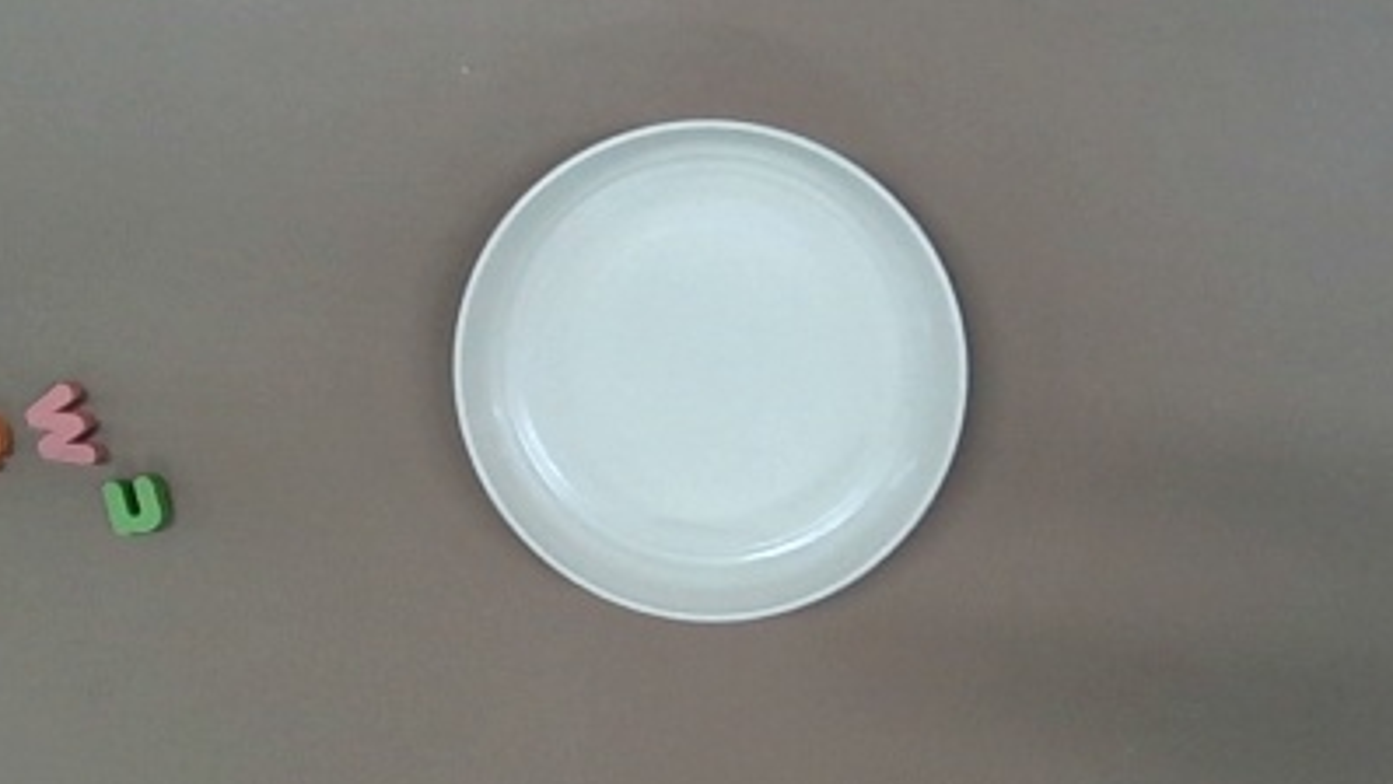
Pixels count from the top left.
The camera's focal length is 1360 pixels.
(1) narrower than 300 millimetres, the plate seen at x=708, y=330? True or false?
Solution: True
